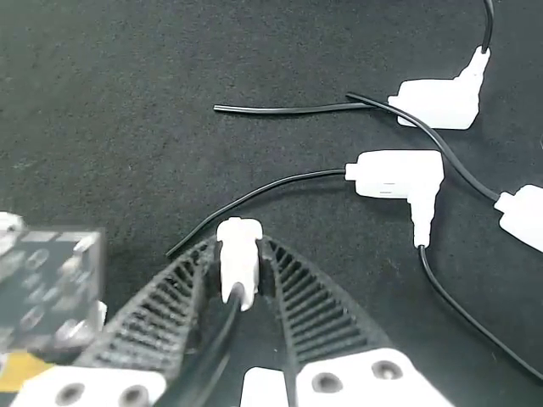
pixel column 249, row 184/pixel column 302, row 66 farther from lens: pixel column 302, row 66
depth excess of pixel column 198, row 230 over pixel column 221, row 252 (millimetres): 129
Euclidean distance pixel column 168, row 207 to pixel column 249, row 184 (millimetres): 58
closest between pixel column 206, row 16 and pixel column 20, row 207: pixel column 20, row 207
